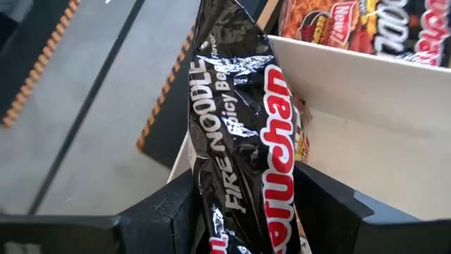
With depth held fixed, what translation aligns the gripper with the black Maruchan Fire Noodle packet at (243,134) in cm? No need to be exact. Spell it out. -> left by zero centimetres, up by three centimetres
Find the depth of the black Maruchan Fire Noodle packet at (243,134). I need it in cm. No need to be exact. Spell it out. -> eight centimetres
